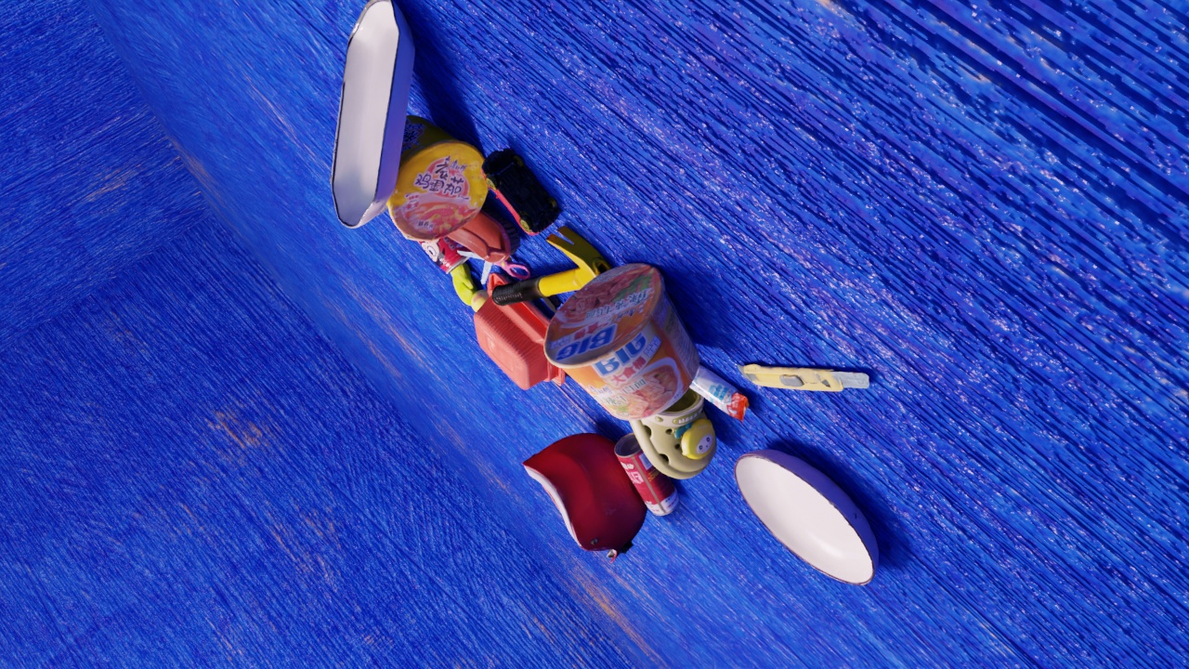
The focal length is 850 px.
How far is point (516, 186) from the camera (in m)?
0.97
